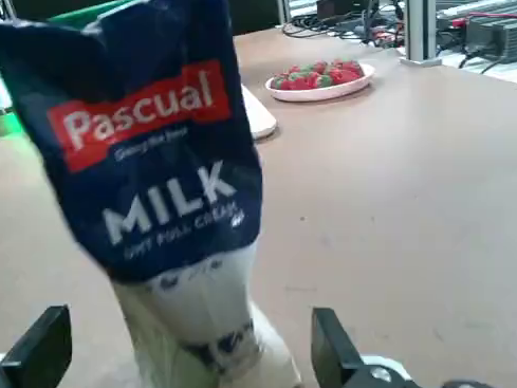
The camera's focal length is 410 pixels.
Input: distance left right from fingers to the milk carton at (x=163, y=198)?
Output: left by 8 mm
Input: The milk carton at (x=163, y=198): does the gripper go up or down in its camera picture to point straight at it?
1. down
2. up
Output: 2. up
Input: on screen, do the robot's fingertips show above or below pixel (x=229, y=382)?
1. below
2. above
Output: 2. above
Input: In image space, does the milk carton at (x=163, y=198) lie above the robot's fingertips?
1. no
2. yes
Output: 2. yes
